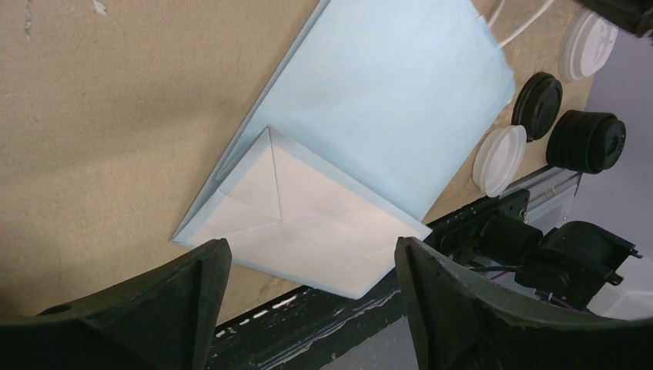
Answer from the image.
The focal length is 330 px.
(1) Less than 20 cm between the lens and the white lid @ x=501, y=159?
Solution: no
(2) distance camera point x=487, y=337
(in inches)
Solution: Depth: 2.7 in.
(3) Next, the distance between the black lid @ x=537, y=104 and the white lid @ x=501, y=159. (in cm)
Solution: They're about 8.3 cm apart.
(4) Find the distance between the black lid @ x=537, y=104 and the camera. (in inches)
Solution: Looks like 15.7 in.
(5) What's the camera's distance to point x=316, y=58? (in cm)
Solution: That's 23.6 cm.
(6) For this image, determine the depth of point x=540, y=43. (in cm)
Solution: Somewhere near 39.1 cm.
